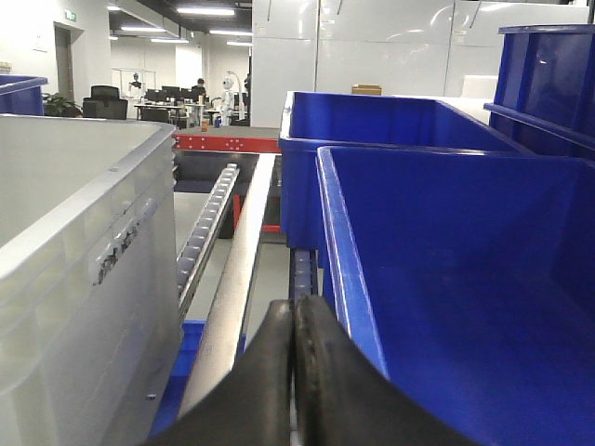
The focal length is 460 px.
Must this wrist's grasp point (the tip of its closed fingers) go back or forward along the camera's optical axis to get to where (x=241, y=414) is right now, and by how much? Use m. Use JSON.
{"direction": "back", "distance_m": 0.047}

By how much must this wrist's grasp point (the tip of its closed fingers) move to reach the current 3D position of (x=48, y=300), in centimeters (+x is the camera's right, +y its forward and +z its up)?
(-10.6, 7.8, -0.9)

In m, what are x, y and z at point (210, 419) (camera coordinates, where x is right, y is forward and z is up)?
(-0.013, 0.072, -0.033)

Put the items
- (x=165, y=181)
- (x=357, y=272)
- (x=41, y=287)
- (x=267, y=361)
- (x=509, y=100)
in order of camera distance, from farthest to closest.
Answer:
(x=509, y=100)
(x=165, y=181)
(x=357, y=272)
(x=41, y=287)
(x=267, y=361)

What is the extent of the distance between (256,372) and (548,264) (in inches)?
24.92

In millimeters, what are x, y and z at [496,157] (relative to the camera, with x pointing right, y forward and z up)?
(247, 576, 63)

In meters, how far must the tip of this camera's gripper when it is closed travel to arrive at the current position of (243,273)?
0.428

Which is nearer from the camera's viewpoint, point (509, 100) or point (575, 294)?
point (575, 294)

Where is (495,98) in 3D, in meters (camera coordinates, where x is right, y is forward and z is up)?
(0.413, 0.966, 0.227)

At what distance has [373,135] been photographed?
3.264 ft

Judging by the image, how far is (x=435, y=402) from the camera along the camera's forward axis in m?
0.397

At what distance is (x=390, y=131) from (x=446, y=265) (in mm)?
431

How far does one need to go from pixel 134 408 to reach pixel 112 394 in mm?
55

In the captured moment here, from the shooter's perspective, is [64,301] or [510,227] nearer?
[64,301]

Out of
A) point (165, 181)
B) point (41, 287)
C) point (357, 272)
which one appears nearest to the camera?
point (41, 287)

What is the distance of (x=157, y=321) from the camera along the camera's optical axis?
0.385 meters

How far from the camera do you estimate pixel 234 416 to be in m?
0.073

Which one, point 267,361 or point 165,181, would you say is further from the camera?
point 165,181

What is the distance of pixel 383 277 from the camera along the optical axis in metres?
0.611

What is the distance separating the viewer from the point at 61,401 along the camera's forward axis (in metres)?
0.222

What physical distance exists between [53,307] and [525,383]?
402mm

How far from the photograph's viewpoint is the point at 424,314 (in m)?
0.530

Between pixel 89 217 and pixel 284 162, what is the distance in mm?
426

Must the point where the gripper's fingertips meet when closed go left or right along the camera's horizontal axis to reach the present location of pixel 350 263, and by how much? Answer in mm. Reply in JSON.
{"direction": "right", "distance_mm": 35}

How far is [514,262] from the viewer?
62.7cm

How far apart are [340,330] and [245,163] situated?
98.8 cm

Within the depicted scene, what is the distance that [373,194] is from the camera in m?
0.592
